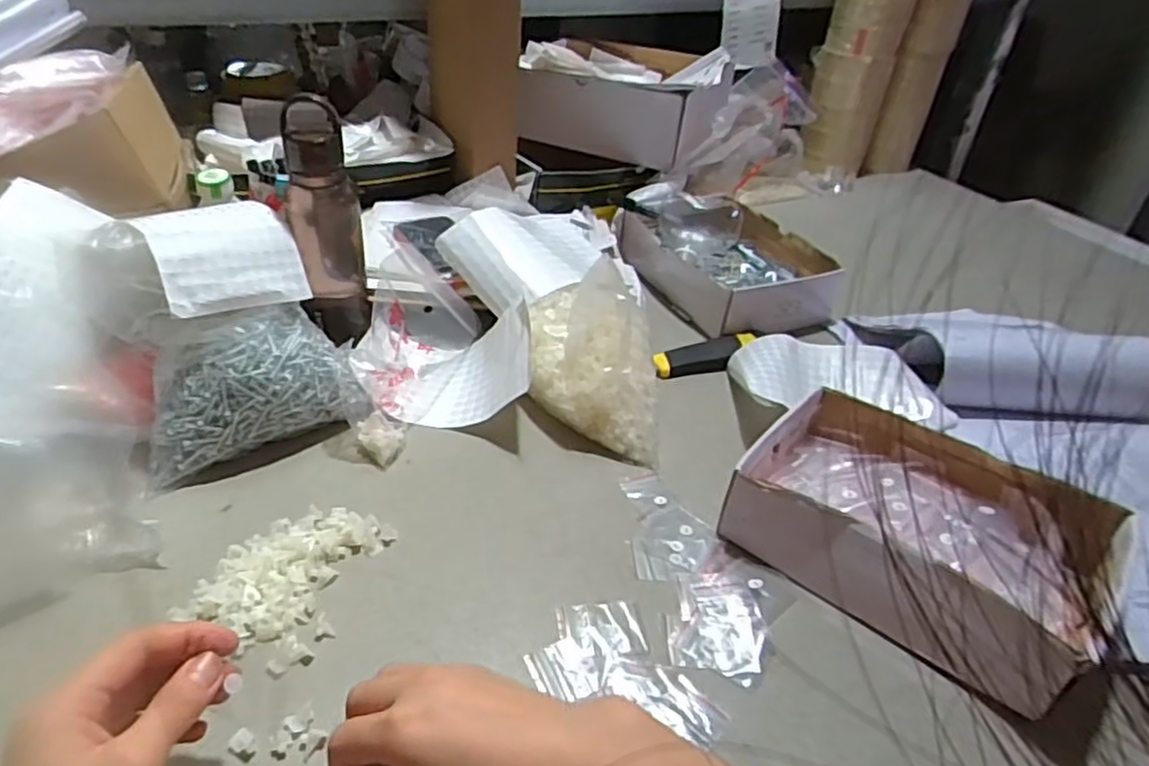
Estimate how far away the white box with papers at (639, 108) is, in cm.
101.0
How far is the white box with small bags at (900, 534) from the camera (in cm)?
51.1
